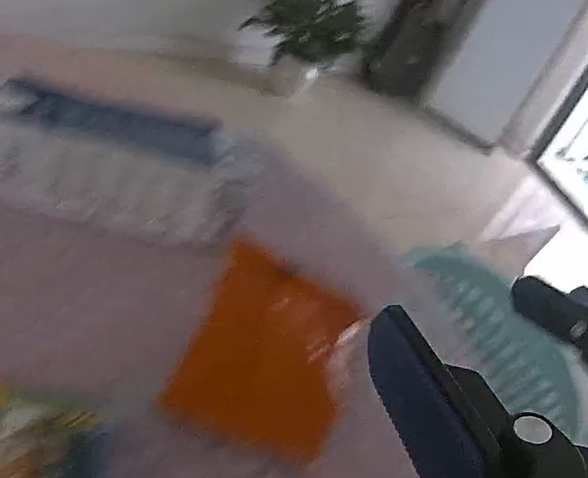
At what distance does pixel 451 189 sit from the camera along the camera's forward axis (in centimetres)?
230.0

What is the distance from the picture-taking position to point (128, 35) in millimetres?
1814

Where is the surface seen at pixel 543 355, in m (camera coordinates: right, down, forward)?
(0.281, 0.133, 0.566)

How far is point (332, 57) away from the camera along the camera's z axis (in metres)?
2.010

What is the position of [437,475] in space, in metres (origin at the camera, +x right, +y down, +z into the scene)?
(0.026, 0.040, 0.086)

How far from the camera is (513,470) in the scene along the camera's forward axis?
0.076 meters

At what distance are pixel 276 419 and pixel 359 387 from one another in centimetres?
5.6

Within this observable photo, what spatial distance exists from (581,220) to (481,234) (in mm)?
1218

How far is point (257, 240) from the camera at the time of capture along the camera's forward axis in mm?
302

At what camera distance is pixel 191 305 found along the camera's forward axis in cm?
25.2

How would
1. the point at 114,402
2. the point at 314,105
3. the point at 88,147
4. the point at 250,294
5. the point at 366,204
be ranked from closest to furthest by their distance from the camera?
1. the point at 114,402
2. the point at 88,147
3. the point at 250,294
4. the point at 366,204
5. the point at 314,105

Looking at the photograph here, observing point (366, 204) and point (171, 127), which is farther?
point (366, 204)

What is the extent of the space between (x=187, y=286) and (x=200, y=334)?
0.030 meters

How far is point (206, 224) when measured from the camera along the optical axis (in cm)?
27.6

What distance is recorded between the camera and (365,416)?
25.6cm

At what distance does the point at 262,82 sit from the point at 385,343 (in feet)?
6.991

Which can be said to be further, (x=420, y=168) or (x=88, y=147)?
(x=420, y=168)

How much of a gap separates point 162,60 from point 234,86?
0.947ft

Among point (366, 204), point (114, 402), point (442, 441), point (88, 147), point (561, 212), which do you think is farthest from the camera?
point (561, 212)

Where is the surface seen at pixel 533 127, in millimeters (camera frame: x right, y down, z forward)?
(1406, -587, 2957)

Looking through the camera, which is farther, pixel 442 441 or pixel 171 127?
pixel 171 127

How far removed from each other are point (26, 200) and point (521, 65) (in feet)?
9.026

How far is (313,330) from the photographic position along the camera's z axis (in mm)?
268
